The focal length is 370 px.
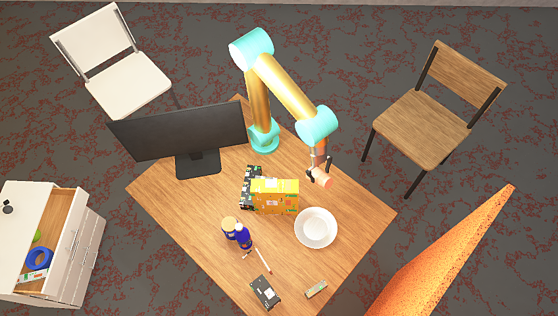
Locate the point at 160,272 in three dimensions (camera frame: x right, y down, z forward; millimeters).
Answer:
(-734, 705, 2262)

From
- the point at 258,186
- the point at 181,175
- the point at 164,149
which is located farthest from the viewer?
the point at 181,175

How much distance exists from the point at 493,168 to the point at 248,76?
2.01 metres

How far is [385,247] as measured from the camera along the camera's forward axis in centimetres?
228.8

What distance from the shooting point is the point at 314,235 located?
1596 mm

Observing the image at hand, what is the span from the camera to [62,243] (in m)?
1.78

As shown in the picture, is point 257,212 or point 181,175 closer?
point 257,212

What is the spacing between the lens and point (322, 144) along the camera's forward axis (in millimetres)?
1344

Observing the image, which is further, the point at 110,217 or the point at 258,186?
the point at 110,217

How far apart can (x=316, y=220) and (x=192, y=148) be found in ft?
2.13

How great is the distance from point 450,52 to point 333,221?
1.11 metres

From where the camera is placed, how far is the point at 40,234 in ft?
6.11

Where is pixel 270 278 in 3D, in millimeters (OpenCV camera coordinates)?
(-34, 501, 1520)

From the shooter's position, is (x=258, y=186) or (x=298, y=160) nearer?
(x=258, y=186)

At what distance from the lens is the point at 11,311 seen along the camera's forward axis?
218.5cm

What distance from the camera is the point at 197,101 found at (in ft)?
9.43

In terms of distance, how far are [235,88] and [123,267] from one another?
1.53 metres

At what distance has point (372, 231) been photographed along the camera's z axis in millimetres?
1600

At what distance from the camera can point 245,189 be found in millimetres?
1640

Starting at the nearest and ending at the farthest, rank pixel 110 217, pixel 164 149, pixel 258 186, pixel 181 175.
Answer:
pixel 258 186 < pixel 164 149 < pixel 181 175 < pixel 110 217

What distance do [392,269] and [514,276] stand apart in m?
0.72

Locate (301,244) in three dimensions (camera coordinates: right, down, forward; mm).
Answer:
(98, 374, 1583)

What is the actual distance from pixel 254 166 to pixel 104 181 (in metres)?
1.43
